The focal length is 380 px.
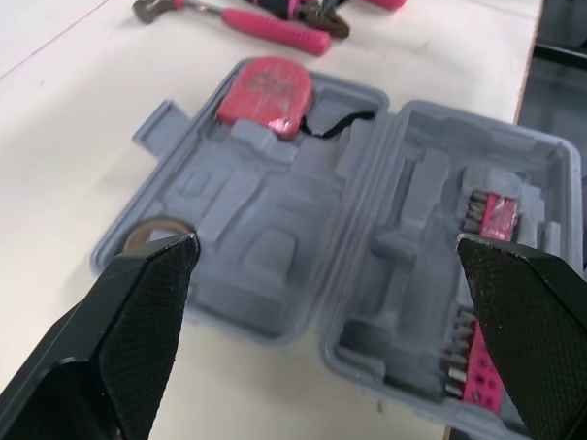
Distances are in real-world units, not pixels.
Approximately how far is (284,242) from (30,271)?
0.482 feet

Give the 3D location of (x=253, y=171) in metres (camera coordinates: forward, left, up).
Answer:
(0.250, 0.026, 0.032)

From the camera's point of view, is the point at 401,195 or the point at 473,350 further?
the point at 401,195

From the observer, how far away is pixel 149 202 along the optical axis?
0.752 ft

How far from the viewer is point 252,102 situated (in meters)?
0.27

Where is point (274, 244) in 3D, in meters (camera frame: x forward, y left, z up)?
(0.222, 0.011, -0.014)

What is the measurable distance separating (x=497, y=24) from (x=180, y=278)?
0.41 meters

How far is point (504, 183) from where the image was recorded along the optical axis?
0.24m

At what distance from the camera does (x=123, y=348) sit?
0.204ft

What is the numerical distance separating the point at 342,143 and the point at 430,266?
0.10 m

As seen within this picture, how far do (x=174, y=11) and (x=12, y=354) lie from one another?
1.053ft

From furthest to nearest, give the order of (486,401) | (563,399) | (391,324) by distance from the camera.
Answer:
(391,324)
(486,401)
(563,399)

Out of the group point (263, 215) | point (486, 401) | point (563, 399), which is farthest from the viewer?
point (263, 215)

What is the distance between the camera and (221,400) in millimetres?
183

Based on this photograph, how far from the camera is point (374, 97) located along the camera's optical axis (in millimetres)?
279

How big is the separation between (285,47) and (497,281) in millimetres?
306

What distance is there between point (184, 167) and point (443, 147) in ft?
0.57

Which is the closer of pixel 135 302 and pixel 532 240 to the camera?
pixel 135 302

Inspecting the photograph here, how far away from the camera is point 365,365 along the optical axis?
0.18m

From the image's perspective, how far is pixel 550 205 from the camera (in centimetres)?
23.9

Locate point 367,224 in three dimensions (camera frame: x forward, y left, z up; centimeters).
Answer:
(21.9, -4.2, -0.2)

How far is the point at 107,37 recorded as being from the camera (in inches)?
13.57
